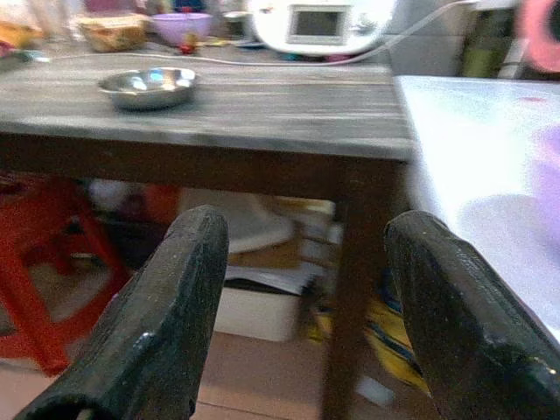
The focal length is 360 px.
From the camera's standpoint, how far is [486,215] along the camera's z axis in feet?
0.797

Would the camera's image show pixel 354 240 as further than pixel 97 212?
No

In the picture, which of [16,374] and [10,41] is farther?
[16,374]

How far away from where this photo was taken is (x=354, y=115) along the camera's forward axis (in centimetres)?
42.9

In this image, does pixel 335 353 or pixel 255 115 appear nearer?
pixel 255 115

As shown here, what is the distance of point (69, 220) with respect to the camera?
845 millimetres

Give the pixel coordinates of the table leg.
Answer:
[350,289]

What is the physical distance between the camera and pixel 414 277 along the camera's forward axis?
8.3 cm

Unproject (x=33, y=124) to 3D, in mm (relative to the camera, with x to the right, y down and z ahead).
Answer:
(-292, -96, 415)

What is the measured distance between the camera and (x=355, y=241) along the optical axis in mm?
435

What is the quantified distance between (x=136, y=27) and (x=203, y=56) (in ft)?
0.587

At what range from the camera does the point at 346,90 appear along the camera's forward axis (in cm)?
51.9

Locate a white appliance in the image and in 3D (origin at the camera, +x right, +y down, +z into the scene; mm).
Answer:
(320, 25), at (75, -342, 669)

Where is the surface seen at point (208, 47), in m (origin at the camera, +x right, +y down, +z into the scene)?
(-0.167, -0.365, 0.813)

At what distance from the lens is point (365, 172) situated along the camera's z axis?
36.9cm

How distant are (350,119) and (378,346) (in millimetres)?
564

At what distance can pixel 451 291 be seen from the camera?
0.066m

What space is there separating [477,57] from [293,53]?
17.21 inches

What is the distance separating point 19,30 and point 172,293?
1.013 m
